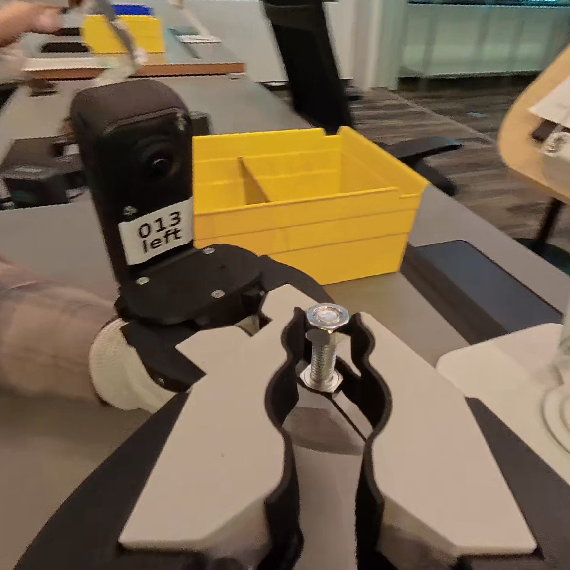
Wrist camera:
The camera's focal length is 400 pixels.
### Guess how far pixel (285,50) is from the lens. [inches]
52.7 in

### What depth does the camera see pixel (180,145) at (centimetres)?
19.3 cm

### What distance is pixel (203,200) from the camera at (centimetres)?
55.5 cm

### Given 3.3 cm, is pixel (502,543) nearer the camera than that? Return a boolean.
False

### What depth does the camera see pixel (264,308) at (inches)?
7.7 in

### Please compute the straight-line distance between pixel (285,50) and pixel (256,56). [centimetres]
400.0 cm

